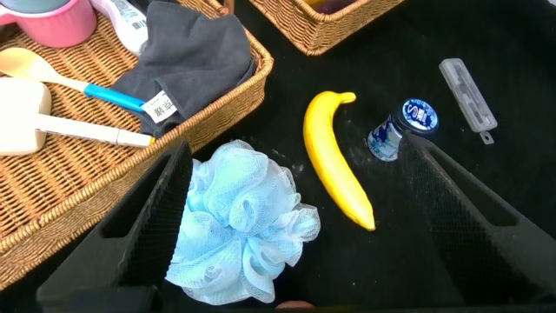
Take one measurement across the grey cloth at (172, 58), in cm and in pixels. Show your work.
True size ≈ 15.8 cm
Opposite edges: (123, 91), (235, 17)
Apparent size = √((235 − 123)² + (91 − 17)²) = 134 px
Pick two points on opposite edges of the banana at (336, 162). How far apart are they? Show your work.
True size ≈ 15.7 cm
Opposite edges: (325, 91), (344, 213)
Apparent size = √((344 − 325)² + (213 − 91)²) = 123 px
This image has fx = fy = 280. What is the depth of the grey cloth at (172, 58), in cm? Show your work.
Depth = focal length × true size / apparent size = 280 × 15.8 / 134 = 33.0 cm
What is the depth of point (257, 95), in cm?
34.5
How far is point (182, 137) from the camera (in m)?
0.284
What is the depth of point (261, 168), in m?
0.220
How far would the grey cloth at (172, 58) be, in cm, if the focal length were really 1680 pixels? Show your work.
Depth = focal length × true size / apparent size = 1680 × 15.8 / 134 = 198.1 cm
